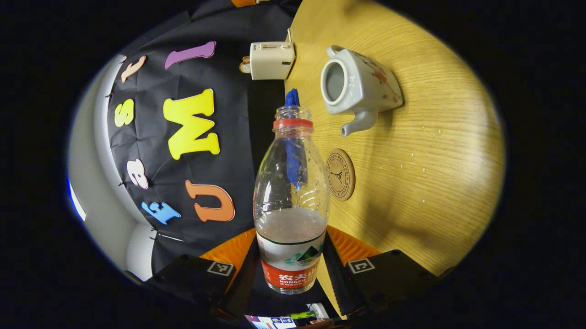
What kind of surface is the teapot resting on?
It is resting on a light wood-grain surface.
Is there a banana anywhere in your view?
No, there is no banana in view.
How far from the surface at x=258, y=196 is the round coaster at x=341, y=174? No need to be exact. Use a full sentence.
The distance separating the round coaster at x=341, y=174 and the surface at x=258, y=196 is roughly 16 centimeters.
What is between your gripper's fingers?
A clear plastic bottle with a red and white label is between the gripper's fingers.
